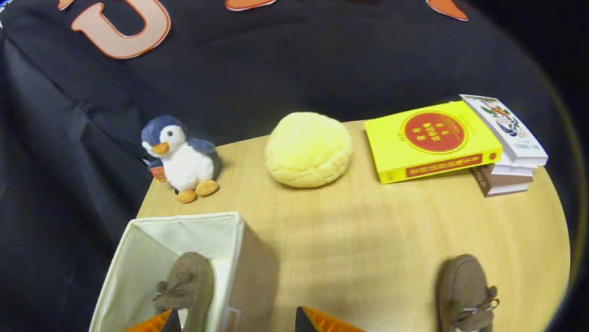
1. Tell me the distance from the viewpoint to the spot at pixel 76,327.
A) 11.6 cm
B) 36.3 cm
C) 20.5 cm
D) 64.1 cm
B
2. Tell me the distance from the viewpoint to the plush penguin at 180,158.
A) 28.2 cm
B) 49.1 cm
B
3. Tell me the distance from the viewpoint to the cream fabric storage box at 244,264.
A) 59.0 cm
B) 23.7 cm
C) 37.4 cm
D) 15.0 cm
B
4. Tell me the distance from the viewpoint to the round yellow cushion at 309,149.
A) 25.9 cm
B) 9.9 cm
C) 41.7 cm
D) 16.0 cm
C
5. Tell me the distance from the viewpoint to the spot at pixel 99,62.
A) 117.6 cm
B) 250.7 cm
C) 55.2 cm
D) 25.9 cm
C
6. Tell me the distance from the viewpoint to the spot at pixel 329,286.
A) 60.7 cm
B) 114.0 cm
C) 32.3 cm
C
